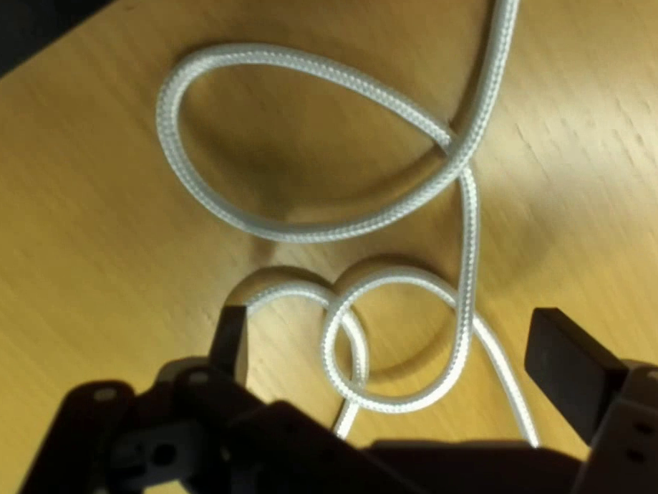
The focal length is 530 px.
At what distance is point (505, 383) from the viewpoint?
21.5 cm

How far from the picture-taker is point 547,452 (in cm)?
9.8

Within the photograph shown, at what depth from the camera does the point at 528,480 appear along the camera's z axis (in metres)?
0.09

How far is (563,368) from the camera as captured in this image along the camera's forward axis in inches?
5.67

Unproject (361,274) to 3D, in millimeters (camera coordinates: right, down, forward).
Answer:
(12, 10, 202)

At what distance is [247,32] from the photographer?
0.561ft

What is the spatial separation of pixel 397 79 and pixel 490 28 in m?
0.03

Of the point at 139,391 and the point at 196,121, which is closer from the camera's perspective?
the point at 196,121

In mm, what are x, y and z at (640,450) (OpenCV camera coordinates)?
(50, 33, 89)

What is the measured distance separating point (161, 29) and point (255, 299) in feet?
0.33

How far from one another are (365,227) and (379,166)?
22 millimetres

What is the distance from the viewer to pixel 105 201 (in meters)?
0.19

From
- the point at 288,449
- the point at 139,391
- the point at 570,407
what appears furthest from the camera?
the point at 139,391

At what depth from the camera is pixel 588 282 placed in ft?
0.67

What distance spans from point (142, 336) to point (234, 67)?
11.3 cm

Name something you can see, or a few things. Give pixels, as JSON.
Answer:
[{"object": "rope", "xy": [470, 227]}]

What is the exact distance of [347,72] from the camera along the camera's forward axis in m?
0.17

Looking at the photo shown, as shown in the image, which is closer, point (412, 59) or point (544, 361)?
point (544, 361)
